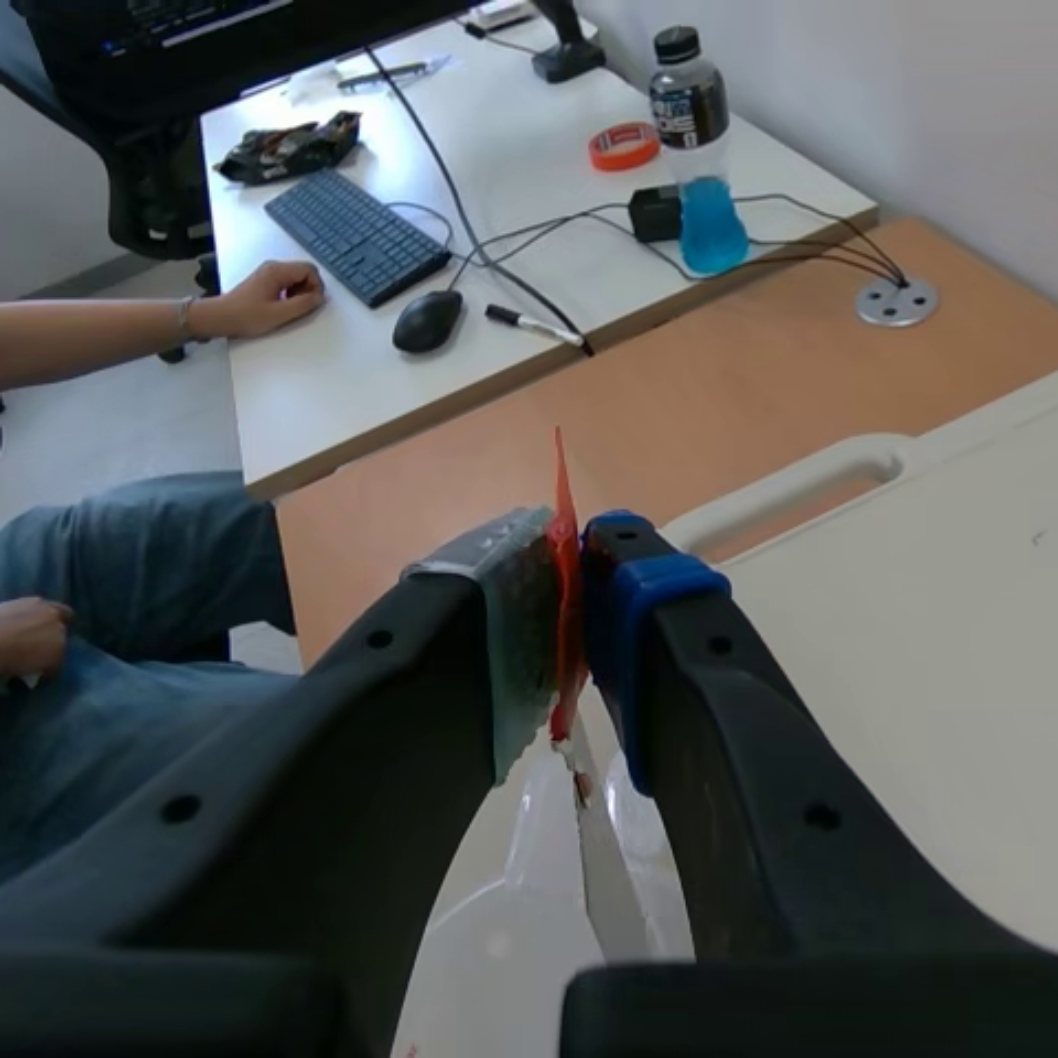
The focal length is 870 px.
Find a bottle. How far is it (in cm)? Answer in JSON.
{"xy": [686, 87], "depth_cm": 74.9}
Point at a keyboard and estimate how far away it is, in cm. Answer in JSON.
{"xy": [373, 252], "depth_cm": 104.5}
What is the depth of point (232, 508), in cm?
111.3
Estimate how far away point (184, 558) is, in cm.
106.4
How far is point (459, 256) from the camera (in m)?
1.011
